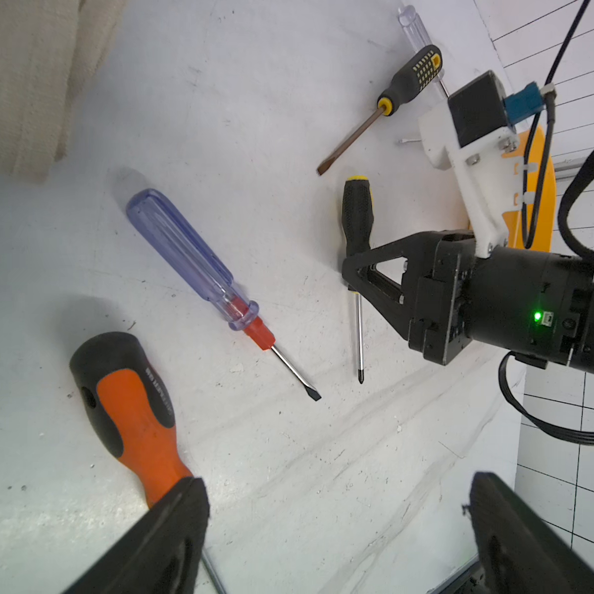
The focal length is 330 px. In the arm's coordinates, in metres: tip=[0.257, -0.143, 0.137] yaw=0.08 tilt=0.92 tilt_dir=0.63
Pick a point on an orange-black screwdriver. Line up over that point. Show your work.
Orange-black screwdriver: at (129, 409)
Going straight down, the gripper lands at: (175, 403)
Offset right in the picture ≈ -0.022 m
Offset up in the picture ≈ 0.005 m
Picture right, in the arm's axes = (cos(yaw), sin(yaw)) = (cos(0.08), sin(0.08)) = (0.997, 0.080)
Picture up, in the arm's axes = (-sin(yaw), cos(yaw)) = (-0.080, 0.997)
Move = offset right × picture right + offset up × picture up = -0.022 × (0.997, 0.080) + 0.005 × (-0.080, 0.997) = (-0.022, 0.003) m
Goal = tip + move = (0.257, -0.143) + (-0.022, 0.003) = (0.235, -0.140) m
Distance to move = √((-0.022)² + 0.003²) = 0.022 m
Lined up before moving (within 0.02 m)? 0.022 ≥ 0.02, so no
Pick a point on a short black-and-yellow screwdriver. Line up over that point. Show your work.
Short black-and-yellow screwdriver: at (413, 77)
Going straight down, the gripper lands at: (175, 403)
Offset right in the picture ≈ 0.213 m
Offset up in the picture ≈ 0.228 m
Picture right, in the arm's axes = (cos(yaw), sin(yaw)) = (cos(0.08), sin(0.08)) = (0.997, 0.080)
Picture up, in the arm's axes = (-sin(yaw), cos(yaw)) = (-0.080, 0.997)
Move = offset right × picture right + offset up × picture up = 0.213 × (0.997, 0.080) + 0.228 × (-0.080, 0.997) = (0.194, 0.244) m
Goal = tip + move = (0.257, -0.143) + (0.194, 0.244) = (0.451, 0.101) m
Distance to move = √(0.194² + 0.244²) = 0.312 m
Lined up before moving (within 0.02 m)? 0.312 ≥ 0.02, so no
